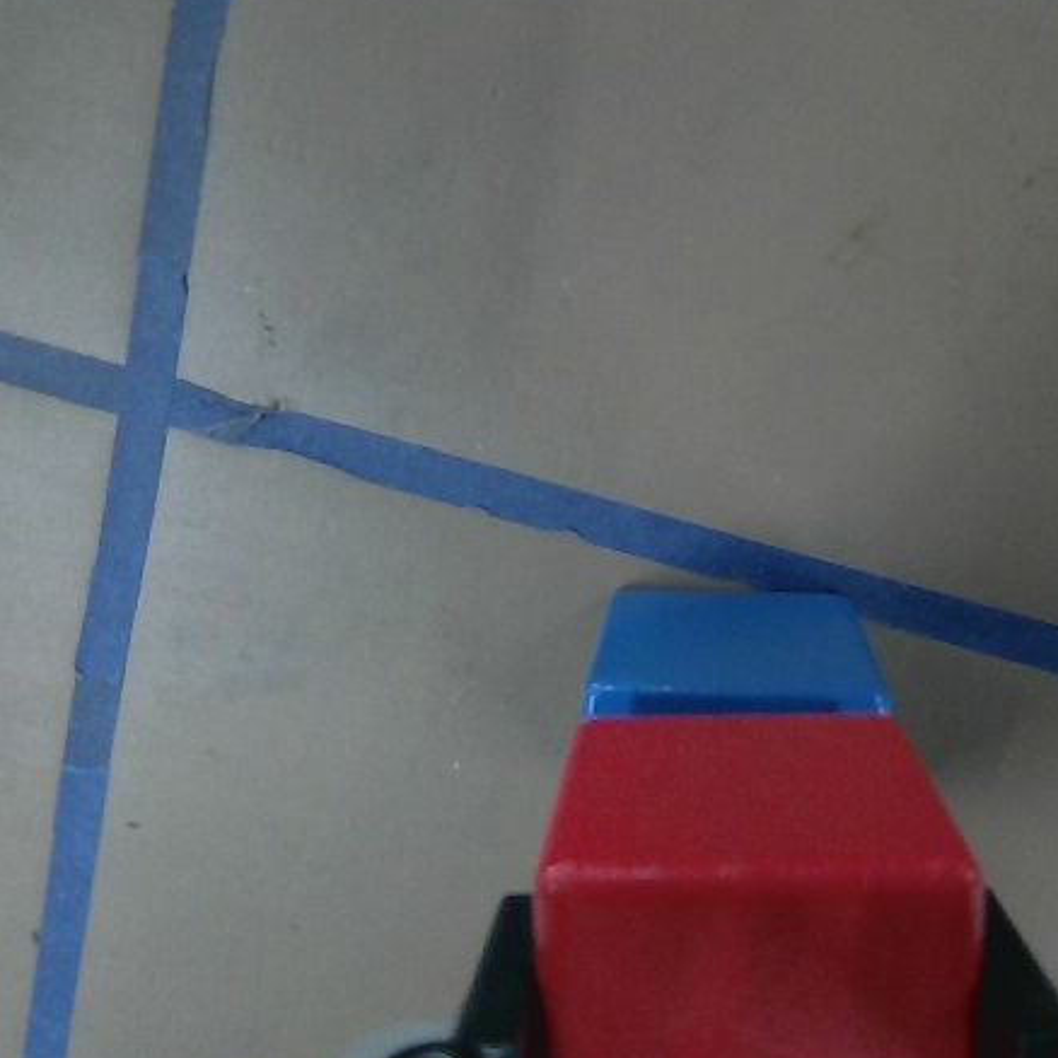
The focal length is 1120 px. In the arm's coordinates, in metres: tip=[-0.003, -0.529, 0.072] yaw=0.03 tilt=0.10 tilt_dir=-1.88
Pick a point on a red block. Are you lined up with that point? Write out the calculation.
Red block: pixel (759, 882)
Spot straight below the gripper: (742, 950)
Gap right in the image: about 0.001 m
Gap up in the image: about 0.025 m
Image right, in the arm's axes = (cos(yaw), sin(yaw)) = (cos(0.03), sin(0.03)) = (1.000, 0.030)
Image up, in the arm's axes = (-sin(yaw), cos(yaw)) = (-0.030, 1.000)
Move = gap right * image right + gap up * image up = 0.001 * (1.000, 0.030) + 0.025 * (-0.030, 1.000) = (0.000, 0.025) m
Goal = tip + move = (-0.003, -0.529) + (0.000, 0.025) = (-0.003, -0.504) m
Length of the move = sqrt(0.000^2 + 0.025^2) = 0.025 m
Lined up (within 0.02 m)? 0.025 >= 0.02, so no
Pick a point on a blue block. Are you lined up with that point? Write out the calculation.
Blue block: pixel (684, 653)
Spot straight below the gripper: (742, 950)
Gap right in the image: about -0.009 m
Gap up in the image: about 0.031 m
Image right, in the arm's axes = (cos(yaw), sin(yaw)) = (cos(0.03), sin(0.03)) = (1.000, 0.030)
Image up, in the arm's axes = (-sin(yaw), cos(yaw)) = (-0.030, 1.000)
Move = gap right * image right + gap up * image up = -0.009 * (1.000, 0.030) + 0.031 * (-0.030, 1.000) = (-0.010, 0.031) m
Goal = tip + move = (-0.003, -0.529) + (-0.010, 0.031) = (-0.013, -0.498) m
Length of the move = sqrt((-0.010)^2 + 0.031^2) = 0.033 m
Lined up (within 0.02 m)? 0.033 >= 0.02, so no
